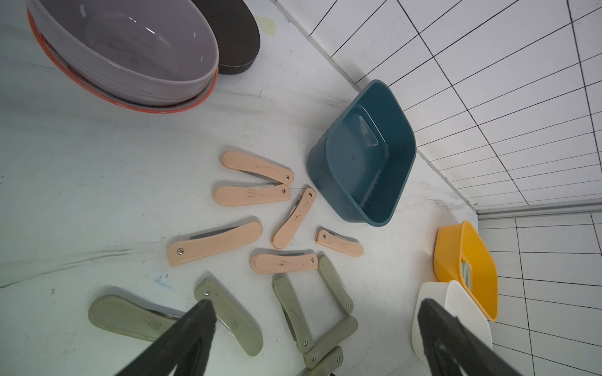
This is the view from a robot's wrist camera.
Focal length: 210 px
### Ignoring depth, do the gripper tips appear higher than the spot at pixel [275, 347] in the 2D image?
yes

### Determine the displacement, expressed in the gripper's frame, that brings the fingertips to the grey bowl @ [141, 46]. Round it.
left 16 centimeters, up 11 centimeters, forward 17 centimeters

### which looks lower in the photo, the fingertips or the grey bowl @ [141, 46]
the fingertips

